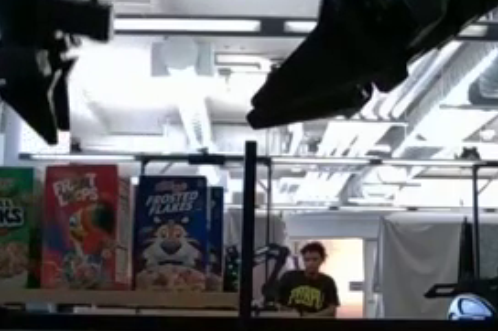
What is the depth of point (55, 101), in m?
0.615
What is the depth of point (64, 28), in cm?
53.7
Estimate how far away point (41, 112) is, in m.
0.555
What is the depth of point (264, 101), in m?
0.354
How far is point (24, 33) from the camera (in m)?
0.535
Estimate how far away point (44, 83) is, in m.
0.523
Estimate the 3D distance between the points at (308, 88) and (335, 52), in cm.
2.7
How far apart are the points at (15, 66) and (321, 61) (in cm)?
27.0
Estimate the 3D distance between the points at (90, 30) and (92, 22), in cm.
0.7
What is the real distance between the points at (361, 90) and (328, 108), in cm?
5.2
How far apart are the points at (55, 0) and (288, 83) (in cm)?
29.1
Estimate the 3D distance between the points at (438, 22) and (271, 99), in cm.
10.2
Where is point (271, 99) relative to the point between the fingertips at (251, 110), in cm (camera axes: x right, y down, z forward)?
1.2, -0.1, -2.6
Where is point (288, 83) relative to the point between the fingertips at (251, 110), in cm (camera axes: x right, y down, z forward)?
2.1, -0.9, -2.9
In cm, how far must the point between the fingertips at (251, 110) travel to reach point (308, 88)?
4.5
